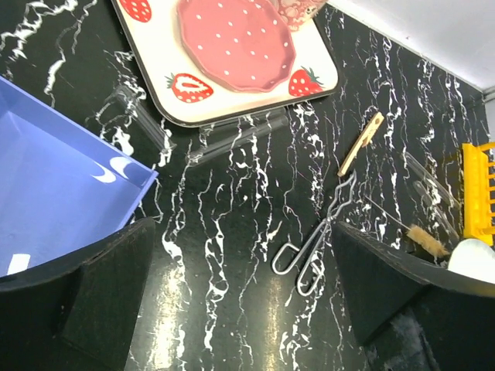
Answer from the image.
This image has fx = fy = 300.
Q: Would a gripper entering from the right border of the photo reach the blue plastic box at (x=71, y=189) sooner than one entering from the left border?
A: no
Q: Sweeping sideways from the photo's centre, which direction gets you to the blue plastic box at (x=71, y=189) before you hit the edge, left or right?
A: left
